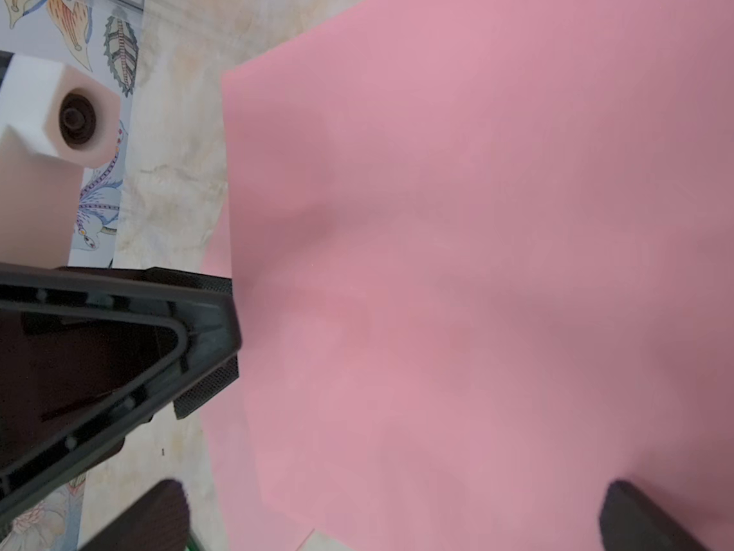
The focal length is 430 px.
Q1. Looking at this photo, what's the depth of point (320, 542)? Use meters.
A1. 0.177 m

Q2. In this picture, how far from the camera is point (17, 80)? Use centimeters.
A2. 14.4 cm

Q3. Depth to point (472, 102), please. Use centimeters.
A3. 13.1 cm

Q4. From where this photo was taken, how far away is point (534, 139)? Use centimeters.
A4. 11.4 cm

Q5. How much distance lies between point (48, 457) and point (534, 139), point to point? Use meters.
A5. 0.141 m

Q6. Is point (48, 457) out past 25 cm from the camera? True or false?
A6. False

